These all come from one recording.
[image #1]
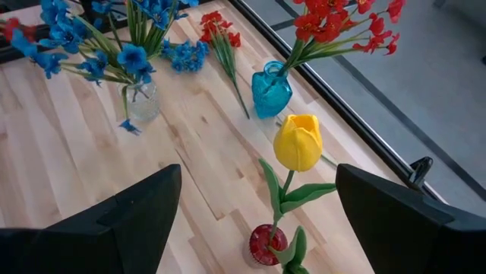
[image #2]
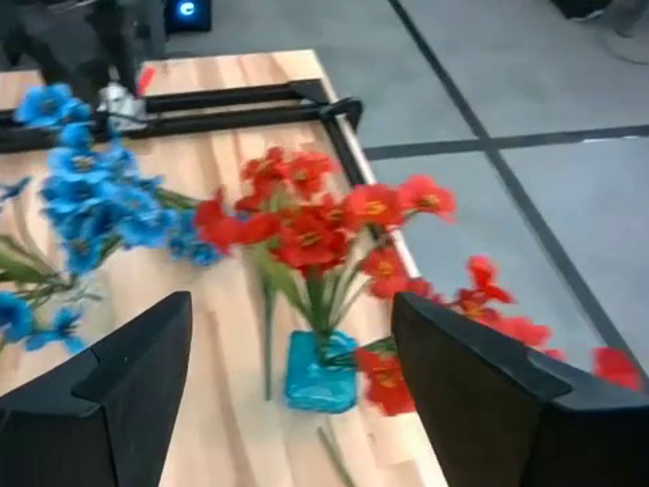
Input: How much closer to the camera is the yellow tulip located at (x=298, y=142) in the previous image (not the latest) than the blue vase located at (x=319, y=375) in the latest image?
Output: 24.0cm.
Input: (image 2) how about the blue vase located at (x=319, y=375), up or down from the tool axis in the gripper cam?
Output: Down.
